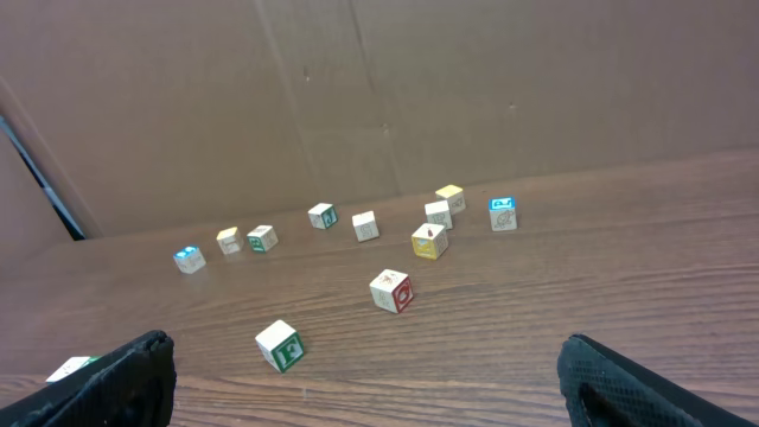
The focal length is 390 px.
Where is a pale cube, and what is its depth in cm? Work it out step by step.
Pixel: (280, 344)
Endpoints: (268, 328), (294, 363)
Size in pixels = sqrt((294 - 268)**2 + (363 - 328)**2) = 44 px
True size ~ 4.1 cm
Distance from the camera = focal length * true size / size in pixels = 390 * 4.1 / 44 = 36.3 cm
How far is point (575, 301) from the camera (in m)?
0.34
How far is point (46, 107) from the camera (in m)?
0.78
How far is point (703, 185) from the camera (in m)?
0.45
